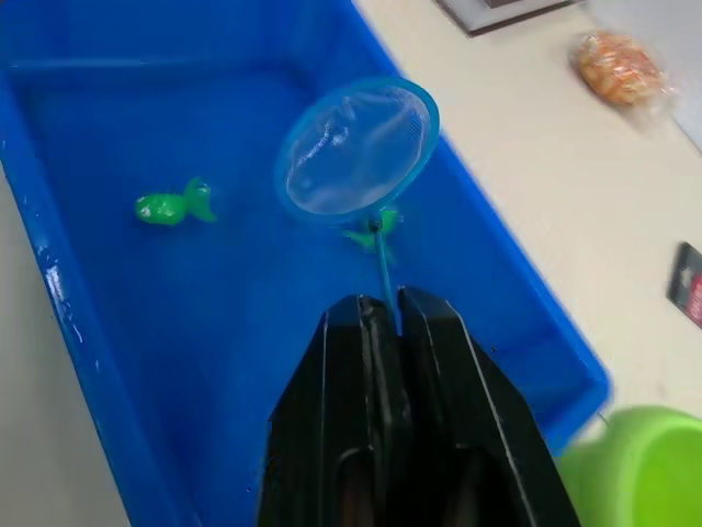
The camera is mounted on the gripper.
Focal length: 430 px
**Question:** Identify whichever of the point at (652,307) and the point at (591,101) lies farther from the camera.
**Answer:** the point at (591,101)

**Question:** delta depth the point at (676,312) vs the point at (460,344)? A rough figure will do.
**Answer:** about 27 centimeters

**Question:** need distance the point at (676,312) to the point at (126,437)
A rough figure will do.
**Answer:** about 39 centimeters

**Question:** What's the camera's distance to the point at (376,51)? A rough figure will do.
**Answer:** about 22 centimeters

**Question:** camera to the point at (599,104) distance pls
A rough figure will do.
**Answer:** about 45 centimeters

